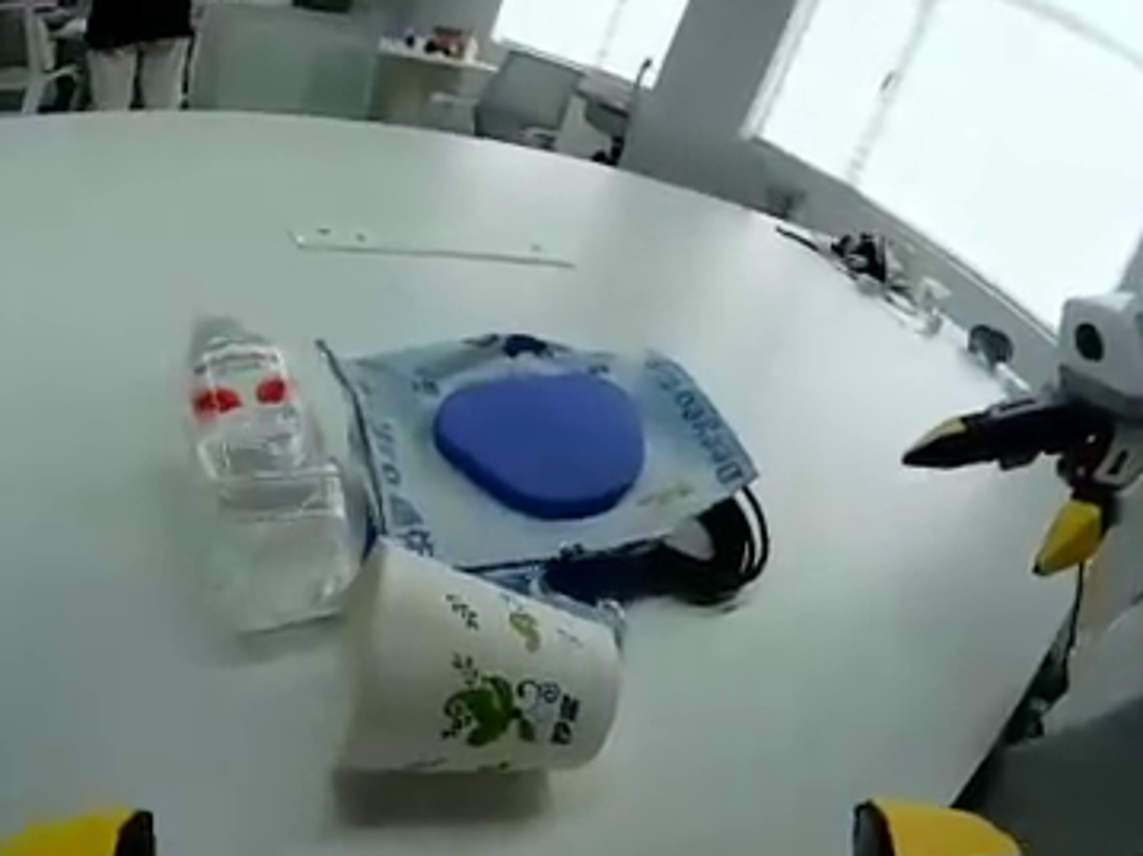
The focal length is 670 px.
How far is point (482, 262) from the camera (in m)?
0.580
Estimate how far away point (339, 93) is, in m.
1.422
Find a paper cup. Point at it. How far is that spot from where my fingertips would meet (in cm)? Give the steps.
Where the fingertips would meet: at (491, 781), depth ≈ 12.4 cm
Paper cup: at (479, 679), depth ≈ 18.8 cm
Forward = object depth - fingertip depth = 18.8 - 12.4 = 6.4 cm
Right of the fingertips ≈ -0.5 cm
Down from the fingertips ≈ -0.6 cm
Total distance = √(forward² + right² + down²) = √(6.4² + (-0.5)² + (-0.6)²) = 6.4 cm
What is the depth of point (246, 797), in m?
0.191
